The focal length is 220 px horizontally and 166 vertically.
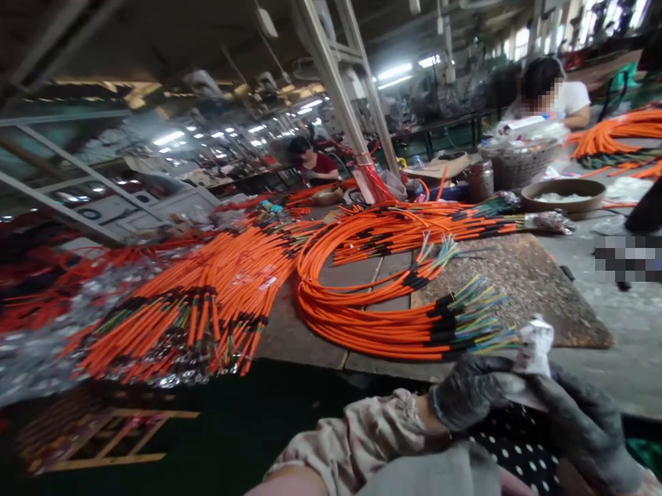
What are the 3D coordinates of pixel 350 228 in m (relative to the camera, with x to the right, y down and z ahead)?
(0.086, -0.107, 0.885)

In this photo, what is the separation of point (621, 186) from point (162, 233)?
2.56 m

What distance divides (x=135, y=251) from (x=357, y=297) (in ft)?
5.38

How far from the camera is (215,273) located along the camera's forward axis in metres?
0.80

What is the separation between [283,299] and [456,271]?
2.004 ft

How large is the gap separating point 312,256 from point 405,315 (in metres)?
0.49

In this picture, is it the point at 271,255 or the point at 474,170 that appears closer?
the point at 474,170

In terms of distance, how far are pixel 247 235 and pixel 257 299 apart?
0.35 meters

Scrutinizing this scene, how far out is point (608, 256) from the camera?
0.46 meters

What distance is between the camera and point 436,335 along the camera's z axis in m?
0.43

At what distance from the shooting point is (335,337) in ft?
1.88

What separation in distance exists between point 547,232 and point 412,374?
632 mm

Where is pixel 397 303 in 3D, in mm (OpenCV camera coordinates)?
(184, 204, 568)

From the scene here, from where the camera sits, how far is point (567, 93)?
3.143ft

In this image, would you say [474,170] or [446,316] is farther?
[474,170]

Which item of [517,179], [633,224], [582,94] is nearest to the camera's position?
[633,224]

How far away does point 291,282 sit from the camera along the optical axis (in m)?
0.89

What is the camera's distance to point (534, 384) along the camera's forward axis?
0.579 ft

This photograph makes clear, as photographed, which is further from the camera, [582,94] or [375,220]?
[582,94]

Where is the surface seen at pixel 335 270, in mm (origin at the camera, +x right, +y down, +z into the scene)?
(31, 159, 1178)

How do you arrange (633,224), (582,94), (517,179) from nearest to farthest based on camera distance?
(633,224) → (517,179) → (582,94)

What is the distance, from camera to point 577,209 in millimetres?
513

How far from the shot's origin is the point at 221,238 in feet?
3.16
